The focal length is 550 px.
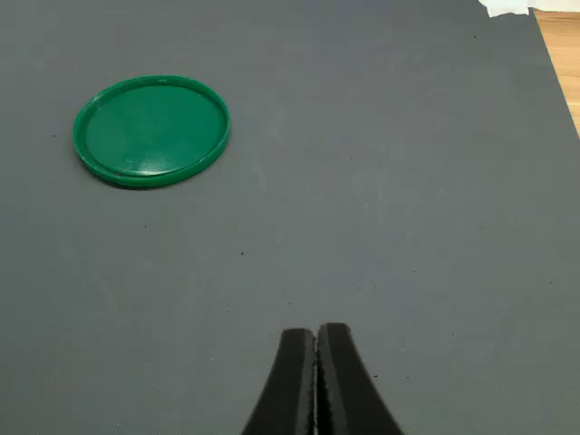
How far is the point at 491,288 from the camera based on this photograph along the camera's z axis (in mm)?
257

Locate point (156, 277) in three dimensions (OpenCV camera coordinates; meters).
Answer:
(-0.063, 0.029, 0.261)

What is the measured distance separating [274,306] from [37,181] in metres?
0.148

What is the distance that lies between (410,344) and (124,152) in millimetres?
183

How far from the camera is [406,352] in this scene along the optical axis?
238 mm

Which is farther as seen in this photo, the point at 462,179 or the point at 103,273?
the point at 462,179

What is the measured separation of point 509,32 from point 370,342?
0.851 ft

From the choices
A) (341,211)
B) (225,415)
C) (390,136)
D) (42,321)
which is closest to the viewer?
(225,415)

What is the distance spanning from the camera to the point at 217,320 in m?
0.247

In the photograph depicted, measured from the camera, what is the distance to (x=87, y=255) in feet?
0.880

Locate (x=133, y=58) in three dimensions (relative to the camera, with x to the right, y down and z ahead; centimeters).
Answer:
(-10.3, -10.4, 36.4)

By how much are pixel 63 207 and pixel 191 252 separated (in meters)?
0.074

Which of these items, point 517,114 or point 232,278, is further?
point 517,114

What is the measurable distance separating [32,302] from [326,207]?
0.483 feet

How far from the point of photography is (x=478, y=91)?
0.345 metres

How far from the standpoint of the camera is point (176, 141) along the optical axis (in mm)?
312

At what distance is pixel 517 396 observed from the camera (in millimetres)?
226

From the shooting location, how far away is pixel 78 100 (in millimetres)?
338

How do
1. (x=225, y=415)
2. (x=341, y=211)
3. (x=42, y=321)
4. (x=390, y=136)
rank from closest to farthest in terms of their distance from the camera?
(x=225, y=415)
(x=42, y=321)
(x=341, y=211)
(x=390, y=136)

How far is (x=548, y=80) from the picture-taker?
352 millimetres

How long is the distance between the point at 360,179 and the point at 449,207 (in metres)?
0.049

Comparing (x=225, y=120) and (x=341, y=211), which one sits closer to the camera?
(x=341, y=211)

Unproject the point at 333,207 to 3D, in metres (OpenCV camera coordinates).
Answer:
(0.023, -0.005, 0.287)
